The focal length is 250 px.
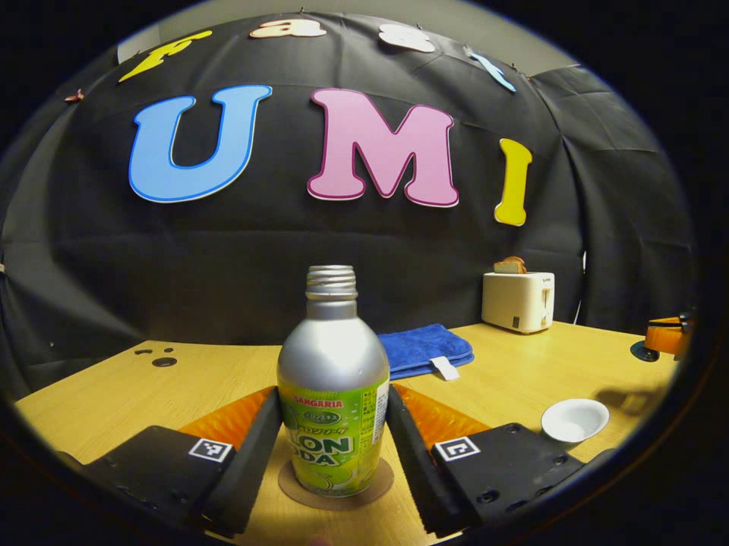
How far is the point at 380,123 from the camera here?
39.0 centimetres

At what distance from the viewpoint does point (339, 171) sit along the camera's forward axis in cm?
37.4

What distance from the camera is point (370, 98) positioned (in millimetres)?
387

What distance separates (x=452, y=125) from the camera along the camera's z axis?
0.440m

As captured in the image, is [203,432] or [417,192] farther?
[417,192]

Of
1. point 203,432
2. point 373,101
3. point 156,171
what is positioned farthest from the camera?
point 373,101

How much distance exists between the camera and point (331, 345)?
0.103 m

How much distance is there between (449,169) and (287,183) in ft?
1.044

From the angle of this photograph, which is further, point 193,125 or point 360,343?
point 193,125

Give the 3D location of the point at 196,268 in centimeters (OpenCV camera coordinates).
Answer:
(-28.0, -1.1, 33.6)

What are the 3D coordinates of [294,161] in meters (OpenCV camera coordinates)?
(-0.114, -0.216, 0.360)

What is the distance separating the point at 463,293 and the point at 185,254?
0.543 metres

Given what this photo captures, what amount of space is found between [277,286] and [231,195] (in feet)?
0.629

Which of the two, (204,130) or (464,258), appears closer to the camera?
(204,130)

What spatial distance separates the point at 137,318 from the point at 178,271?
15.0 cm

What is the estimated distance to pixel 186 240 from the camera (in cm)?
32.8

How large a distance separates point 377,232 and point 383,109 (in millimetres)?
305

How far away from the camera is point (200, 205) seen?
1.057ft

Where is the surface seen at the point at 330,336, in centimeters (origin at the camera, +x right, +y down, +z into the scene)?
(-1.5, 3.3, 10.6)

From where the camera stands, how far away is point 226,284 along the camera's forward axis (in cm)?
35.4

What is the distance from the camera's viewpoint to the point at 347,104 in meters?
0.373

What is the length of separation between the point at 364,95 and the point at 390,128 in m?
0.115

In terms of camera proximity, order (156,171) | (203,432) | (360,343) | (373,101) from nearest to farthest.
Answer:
(203,432), (360,343), (156,171), (373,101)
